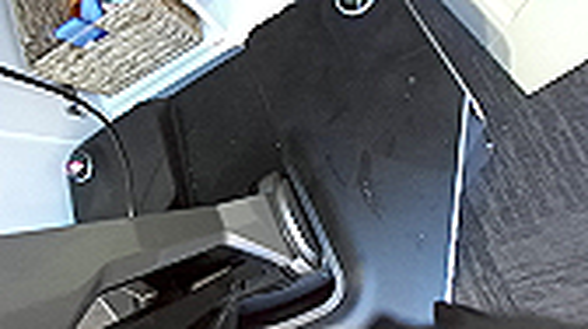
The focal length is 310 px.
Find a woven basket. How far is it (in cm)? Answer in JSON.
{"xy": [152, 26], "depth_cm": 60.7}
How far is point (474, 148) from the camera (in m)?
0.38
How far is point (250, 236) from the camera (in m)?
0.28
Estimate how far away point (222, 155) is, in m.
0.51
